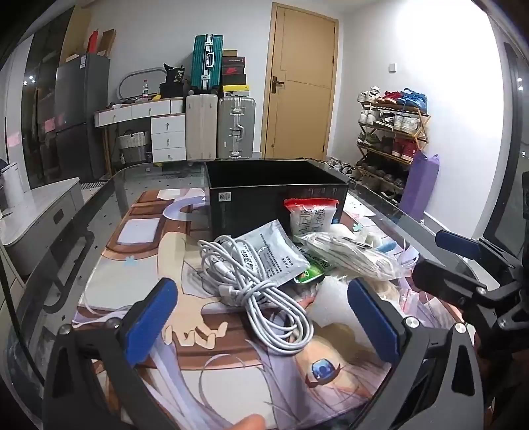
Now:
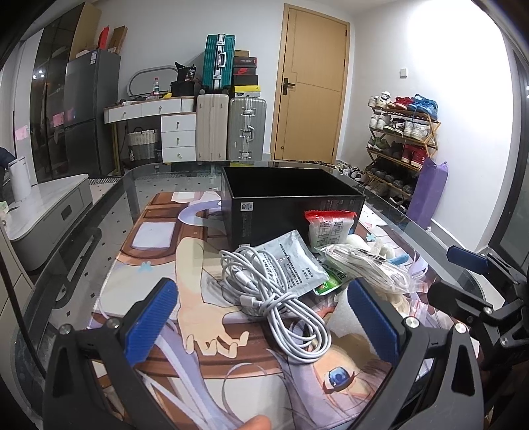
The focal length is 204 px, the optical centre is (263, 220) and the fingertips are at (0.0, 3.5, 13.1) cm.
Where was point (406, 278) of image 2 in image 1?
[393, 264]
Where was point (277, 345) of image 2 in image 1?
[256, 336]
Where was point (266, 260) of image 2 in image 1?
[247, 250]
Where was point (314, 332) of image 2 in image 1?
[295, 322]
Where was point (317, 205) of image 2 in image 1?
[298, 194]
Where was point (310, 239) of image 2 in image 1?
[291, 229]
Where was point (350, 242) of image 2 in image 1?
[334, 231]
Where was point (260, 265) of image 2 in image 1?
[238, 254]
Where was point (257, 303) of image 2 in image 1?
[234, 292]
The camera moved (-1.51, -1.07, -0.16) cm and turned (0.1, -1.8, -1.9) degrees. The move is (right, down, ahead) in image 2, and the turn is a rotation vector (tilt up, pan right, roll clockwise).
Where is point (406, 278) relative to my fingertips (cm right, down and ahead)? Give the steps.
Same point in image 1: (393, 264)
Lens distortion: too large to triangulate
Depth ≈ 15.7 cm
Right of the camera ≈ 14.0 cm
Down from the camera ≈ 5.7 cm
From the fingertips = (right, down, depth) - fingertips = (14.0, 5.7, 15.7) - (0.0, 3.5, 13.1) = (14.0, 2.2, 2.6) cm
Would the fingertips close on that exact spot? no
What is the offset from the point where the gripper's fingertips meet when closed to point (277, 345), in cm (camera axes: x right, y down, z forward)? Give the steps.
Same point in image 1: (256, 336)
Lens distortion: too large to triangulate
Depth ≈ 14.1 cm
Right of the camera ≈ 1.1 cm
Down from the camera ≈ 10.1 cm
From the fingertips = (right, down, depth) - fingertips = (1.1, 10.1, 14.1) - (0.0, 3.5, 13.1) = (1.1, 6.6, 1.0) cm
Would the fingertips close on that exact spot? no
